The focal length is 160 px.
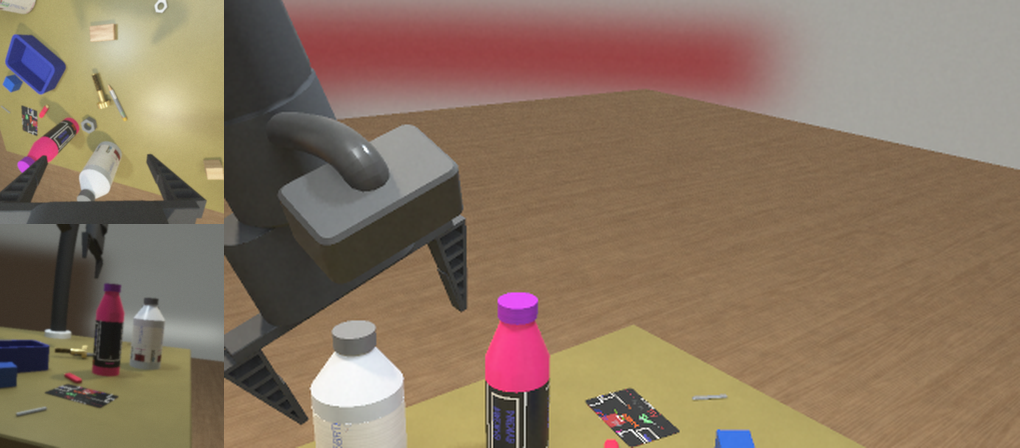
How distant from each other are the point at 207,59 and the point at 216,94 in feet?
0.201

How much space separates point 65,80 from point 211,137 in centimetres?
32.0

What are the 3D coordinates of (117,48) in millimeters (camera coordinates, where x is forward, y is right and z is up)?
(301, 11, 119)

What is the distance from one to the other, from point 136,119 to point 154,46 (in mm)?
147

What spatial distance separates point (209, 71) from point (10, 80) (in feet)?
1.369

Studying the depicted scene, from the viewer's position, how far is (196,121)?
31.4 cm

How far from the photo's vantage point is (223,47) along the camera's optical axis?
259 millimetres

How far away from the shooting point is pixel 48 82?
1.059 feet

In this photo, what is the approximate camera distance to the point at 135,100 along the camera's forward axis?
33.0cm

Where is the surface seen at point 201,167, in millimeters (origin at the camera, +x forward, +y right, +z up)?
(347, 184, -116)

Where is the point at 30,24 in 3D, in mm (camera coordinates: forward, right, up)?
(330, -177, 188)

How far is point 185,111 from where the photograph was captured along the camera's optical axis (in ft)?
1.024

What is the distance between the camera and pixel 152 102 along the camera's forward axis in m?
0.322

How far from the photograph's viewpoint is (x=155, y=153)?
366 mm

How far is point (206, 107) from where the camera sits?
29.9cm

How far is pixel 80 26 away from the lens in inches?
11.94

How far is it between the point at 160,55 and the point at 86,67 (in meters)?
0.146
